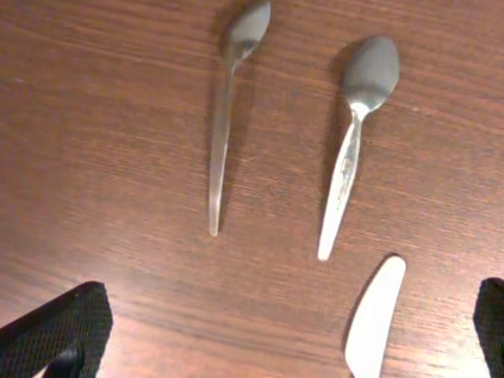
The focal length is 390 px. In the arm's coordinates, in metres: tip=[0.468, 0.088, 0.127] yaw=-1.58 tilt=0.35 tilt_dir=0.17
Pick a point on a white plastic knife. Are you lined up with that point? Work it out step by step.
White plastic knife: pixel (372, 328)
Spot straight below the gripper: (309, 195)
Error right in the image ≈ 0.040 m
Error up in the image ≈ -0.084 m
Image right, in the arm's axes = (cos(yaw), sin(yaw)) = (cos(-1.58), sin(-1.58)) = (-0.009, -1.000)
Image up, in the arm's axes = (-sin(yaw), cos(yaw)) = (1.000, -0.009)
Move = error right * image right + error up * image up = 0.040 * (-0.009, -1.000) + (-0.084) * (1.000, -0.009) = (-0.084, -0.039) m
New position = tip + move = (0.468, 0.088) + (-0.084, -0.039) = (0.384, 0.049) m
Length of the move = sqrt((-0.084)^2 + (-0.039)^2) = 0.093 m
Lined up (within 0.02 m)? 0.093 >= 0.02, so no
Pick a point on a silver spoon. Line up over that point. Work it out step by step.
Silver spoon: pixel (348, 152)
Spot straight below the gripper: (309, 195)
Error right in the image ≈ 0.023 m
Error up in the image ≈ 0.026 m
Image right, in the arm's axes = (cos(yaw), sin(yaw)) = (cos(-1.58), sin(-1.58)) = (-0.009, -1.000)
Image up, in the arm's axes = (-sin(yaw), cos(yaw)) = (1.000, -0.009)
Move = error right * image right + error up * image up = 0.023 * (-0.009, -1.000) + 0.026 * (1.000, -0.009) = (0.026, -0.023) m
New position = tip + move = (0.468, 0.088) + (0.026, -0.023) = (0.494, 0.065) m
Length of the move = sqrt(0.026^2 + (-0.023)^2) = 0.035 m
Lined up before moving (within 0.02 m)? 0.035 >= 0.02, so no
